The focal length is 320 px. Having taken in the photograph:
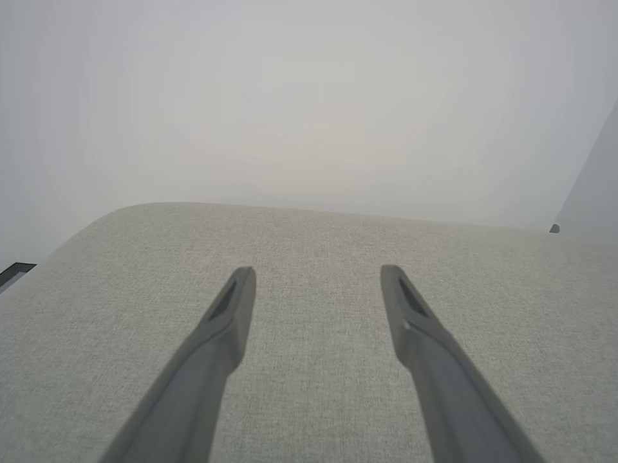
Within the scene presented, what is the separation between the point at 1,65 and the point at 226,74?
453 millimetres

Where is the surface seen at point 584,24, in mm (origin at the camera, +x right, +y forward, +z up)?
(490, 498, 369)

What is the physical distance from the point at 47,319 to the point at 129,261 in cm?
9.4

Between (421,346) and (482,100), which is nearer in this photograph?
(421,346)

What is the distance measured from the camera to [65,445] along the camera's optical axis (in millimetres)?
197

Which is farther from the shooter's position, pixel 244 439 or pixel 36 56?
pixel 36 56

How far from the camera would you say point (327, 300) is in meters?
0.303

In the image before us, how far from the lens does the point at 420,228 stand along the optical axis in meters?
0.440

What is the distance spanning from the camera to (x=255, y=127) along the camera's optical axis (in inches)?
25.19

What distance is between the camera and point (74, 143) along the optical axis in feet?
2.224

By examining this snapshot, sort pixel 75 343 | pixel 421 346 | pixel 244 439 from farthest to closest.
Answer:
1. pixel 75 343
2. pixel 244 439
3. pixel 421 346

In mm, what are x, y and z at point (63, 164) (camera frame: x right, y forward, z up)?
(-552, 706, 152)

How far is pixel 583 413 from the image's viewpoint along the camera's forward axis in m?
0.216

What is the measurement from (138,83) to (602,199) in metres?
0.971

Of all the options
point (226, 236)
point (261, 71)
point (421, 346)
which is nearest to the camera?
point (421, 346)

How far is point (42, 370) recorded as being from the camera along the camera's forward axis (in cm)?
24.3

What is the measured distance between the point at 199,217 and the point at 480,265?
377mm

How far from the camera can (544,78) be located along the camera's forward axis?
1.816ft

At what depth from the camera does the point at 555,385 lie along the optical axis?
23.3cm

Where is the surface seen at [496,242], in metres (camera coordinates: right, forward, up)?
(0.254, 0.412, -0.015)

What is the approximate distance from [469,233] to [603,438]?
27.7cm

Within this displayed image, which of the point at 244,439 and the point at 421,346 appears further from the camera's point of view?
the point at 244,439

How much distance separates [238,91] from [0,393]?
55.3 centimetres
